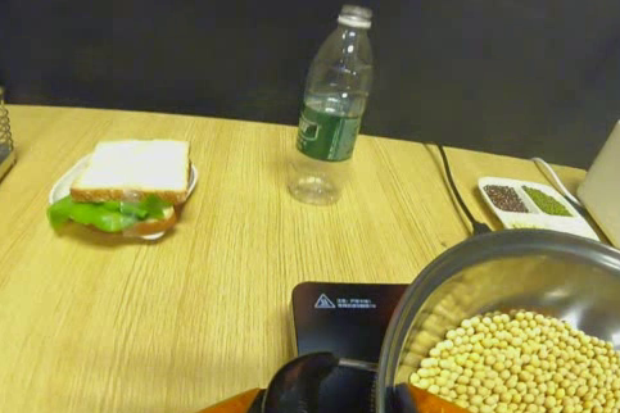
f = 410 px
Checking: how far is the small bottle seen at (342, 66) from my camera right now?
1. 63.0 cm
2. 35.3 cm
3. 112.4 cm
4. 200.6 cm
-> 2. 35.3 cm
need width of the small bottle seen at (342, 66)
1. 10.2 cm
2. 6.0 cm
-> 2. 6.0 cm
